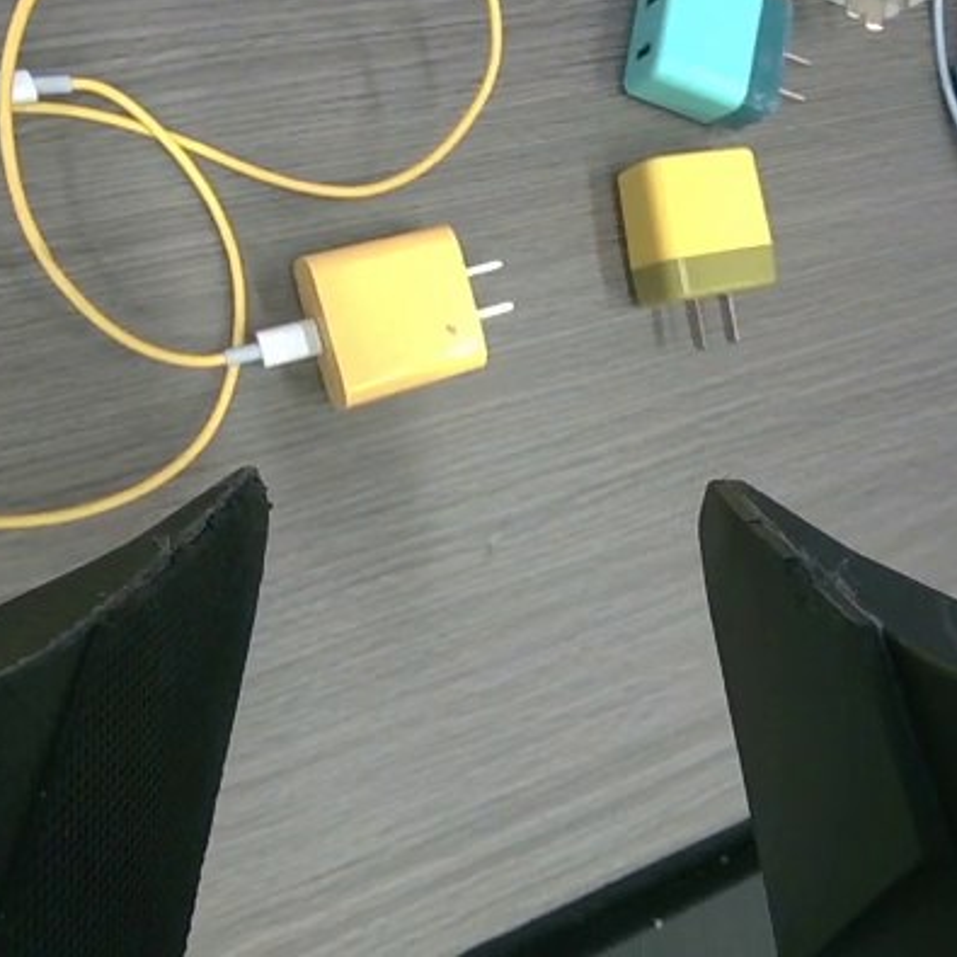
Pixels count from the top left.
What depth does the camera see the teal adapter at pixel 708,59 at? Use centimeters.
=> 29.2 cm
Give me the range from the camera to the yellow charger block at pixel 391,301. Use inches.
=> 10.0 in
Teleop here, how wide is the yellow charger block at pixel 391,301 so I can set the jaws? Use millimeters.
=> 42 mm
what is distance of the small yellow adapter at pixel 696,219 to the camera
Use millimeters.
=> 290 mm
